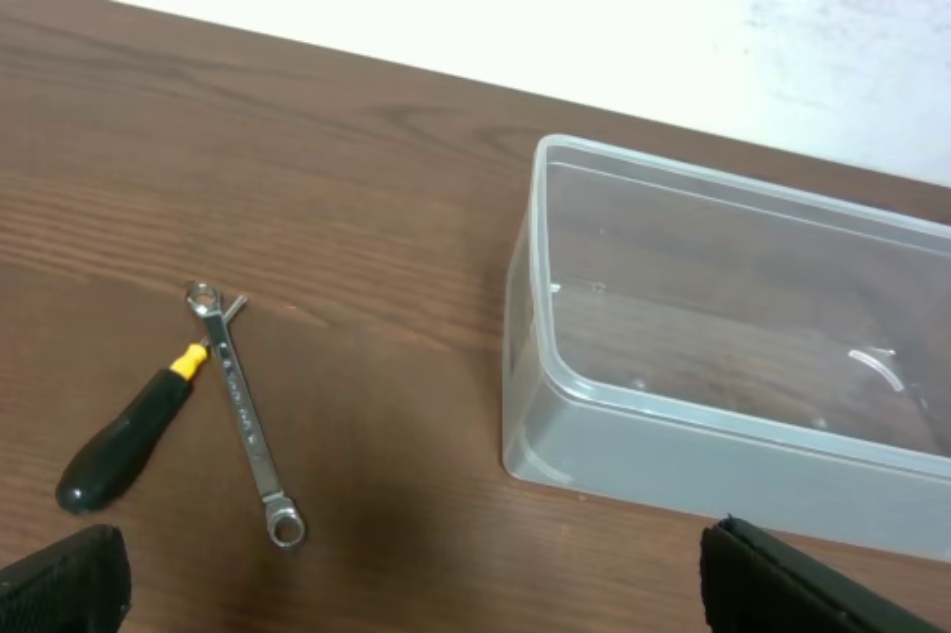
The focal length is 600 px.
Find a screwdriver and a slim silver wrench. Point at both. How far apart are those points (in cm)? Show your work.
Screwdriver: at (104, 469), depth ≈ 26.4 cm
Slim silver wrench: at (285, 519), depth ≈ 27.5 cm
Gap in the image plane ≈ 8.2 cm
Depth gap = 27.5 − 26.4 = 1.1 cm
Total distance = √(gap in the image plane² + depth gap²) = √(8.2² + 1.1²) = 8.3 cm
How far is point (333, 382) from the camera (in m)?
0.337
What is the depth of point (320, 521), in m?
0.281
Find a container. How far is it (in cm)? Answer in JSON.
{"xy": [756, 322], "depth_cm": 41.8}
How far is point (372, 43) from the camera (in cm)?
59.7
